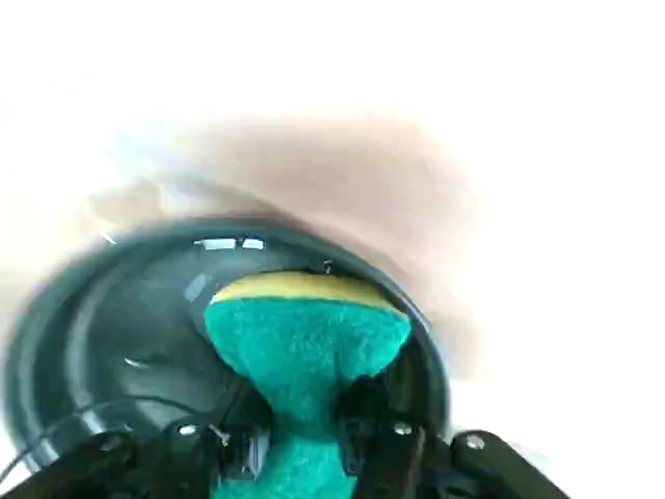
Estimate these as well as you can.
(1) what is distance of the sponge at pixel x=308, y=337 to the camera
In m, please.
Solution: About 0.122 metres
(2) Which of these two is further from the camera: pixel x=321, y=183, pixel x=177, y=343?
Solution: Pixel x=177, y=343
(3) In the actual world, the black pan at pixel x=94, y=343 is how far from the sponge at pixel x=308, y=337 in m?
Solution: About 0.098 metres
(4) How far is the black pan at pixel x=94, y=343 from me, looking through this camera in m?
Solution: About 0.161 metres
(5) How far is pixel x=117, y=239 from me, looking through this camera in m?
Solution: About 0.150 metres
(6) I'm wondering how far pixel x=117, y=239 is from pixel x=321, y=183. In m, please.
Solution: About 0.079 metres
